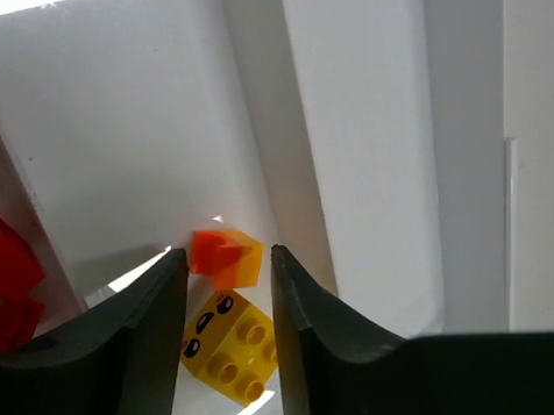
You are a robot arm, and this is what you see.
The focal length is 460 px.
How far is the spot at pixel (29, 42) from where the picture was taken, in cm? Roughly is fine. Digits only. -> 12
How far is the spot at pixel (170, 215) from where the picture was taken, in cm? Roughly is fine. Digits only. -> 16
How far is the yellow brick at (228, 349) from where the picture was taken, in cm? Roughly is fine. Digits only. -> 16
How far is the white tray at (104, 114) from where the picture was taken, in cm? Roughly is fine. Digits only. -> 13
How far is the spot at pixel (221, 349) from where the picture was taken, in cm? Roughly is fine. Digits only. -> 16
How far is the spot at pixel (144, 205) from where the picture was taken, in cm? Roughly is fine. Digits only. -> 15
